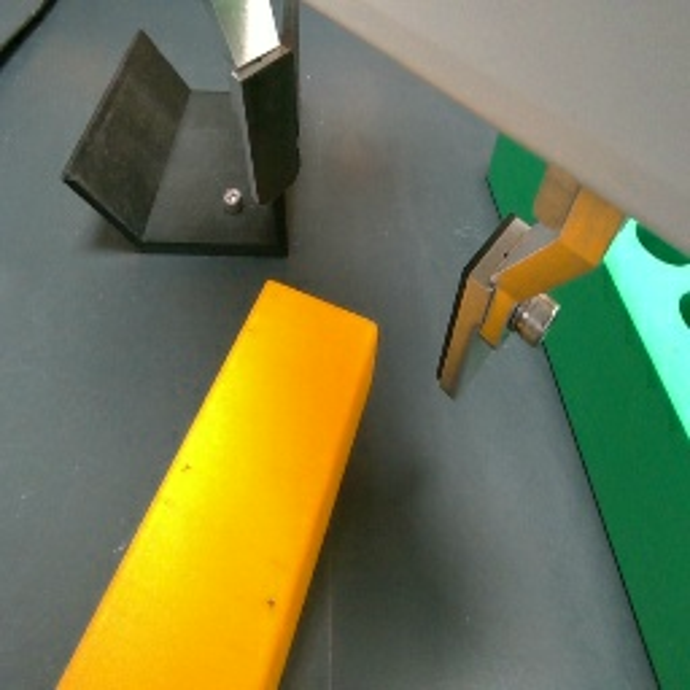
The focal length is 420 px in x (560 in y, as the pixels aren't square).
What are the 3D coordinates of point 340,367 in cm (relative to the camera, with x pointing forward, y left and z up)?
(15.4, -0.1, -0.6)

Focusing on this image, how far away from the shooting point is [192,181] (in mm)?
243

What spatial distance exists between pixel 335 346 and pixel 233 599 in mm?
73

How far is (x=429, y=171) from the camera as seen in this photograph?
26.8 cm

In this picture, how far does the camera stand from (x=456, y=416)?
0.598ft

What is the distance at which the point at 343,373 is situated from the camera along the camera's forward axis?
0.501ft

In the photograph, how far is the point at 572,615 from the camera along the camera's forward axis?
145 mm

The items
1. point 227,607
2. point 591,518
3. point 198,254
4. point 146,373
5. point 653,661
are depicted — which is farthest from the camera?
point 198,254

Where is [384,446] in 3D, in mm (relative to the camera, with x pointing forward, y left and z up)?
(175, -19, -32)

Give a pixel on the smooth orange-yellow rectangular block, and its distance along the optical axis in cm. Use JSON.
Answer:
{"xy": [233, 499], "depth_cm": 12.9}

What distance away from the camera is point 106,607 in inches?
4.44

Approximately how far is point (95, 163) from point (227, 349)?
100 millimetres

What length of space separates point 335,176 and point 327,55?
12.4 cm

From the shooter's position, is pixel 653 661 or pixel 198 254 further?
pixel 198 254

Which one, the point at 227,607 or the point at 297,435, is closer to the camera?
the point at 227,607

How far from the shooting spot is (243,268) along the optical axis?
22.1 cm

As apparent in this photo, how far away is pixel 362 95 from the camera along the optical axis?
310 millimetres

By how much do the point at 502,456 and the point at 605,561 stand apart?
4.4cm
